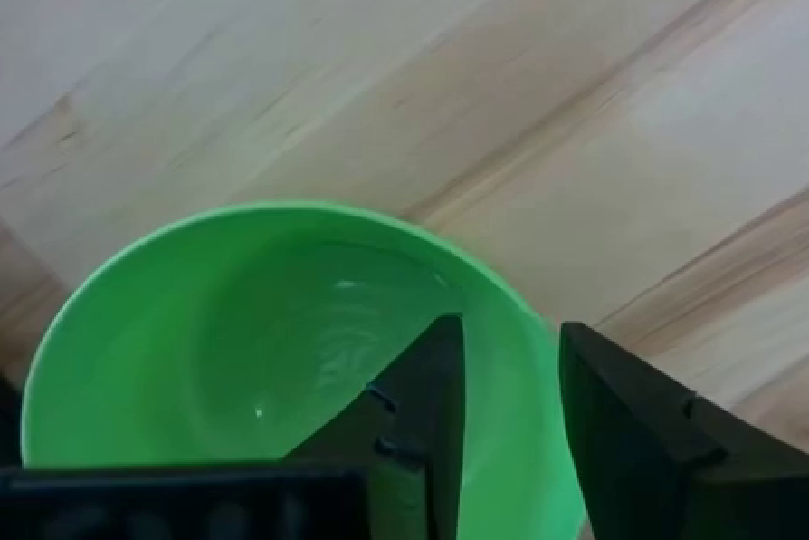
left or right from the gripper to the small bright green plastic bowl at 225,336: Left.
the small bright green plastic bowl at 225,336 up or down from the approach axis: Down.
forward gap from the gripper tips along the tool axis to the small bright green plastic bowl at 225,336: 1.6 in.
